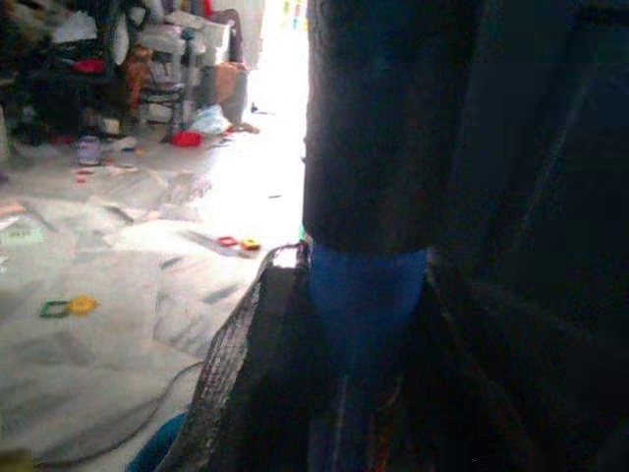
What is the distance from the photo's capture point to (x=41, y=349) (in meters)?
1.016

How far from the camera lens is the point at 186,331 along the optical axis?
1160 millimetres

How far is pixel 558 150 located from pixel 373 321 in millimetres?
503

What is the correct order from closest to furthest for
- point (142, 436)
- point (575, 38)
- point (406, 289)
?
point (406, 289), point (575, 38), point (142, 436)

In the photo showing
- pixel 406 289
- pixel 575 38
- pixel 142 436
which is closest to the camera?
pixel 406 289

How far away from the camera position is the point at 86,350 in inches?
40.87

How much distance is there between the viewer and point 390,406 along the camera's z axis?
0.073 meters

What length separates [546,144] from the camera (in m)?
0.477

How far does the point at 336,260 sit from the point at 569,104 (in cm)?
50.8

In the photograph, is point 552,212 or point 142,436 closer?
point 552,212

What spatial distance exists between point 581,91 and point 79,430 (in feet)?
3.525

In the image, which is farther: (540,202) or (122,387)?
(122,387)

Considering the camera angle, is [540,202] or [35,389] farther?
[35,389]

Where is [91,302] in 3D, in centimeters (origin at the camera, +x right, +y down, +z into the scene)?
(-67.3, 21.5, 120.2)

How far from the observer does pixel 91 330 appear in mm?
1103

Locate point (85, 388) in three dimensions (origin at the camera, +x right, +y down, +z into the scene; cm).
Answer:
(-54.3, 37.2, 94.1)

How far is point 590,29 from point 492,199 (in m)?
0.209

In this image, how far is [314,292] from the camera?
68 mm

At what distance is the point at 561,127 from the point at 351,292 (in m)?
0.507

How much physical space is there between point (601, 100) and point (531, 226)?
0.518ft

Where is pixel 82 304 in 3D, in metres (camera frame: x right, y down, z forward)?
(-0.694, 0.218, 1.187)

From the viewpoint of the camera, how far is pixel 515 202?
0.512 m

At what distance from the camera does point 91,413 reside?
2.927 feet
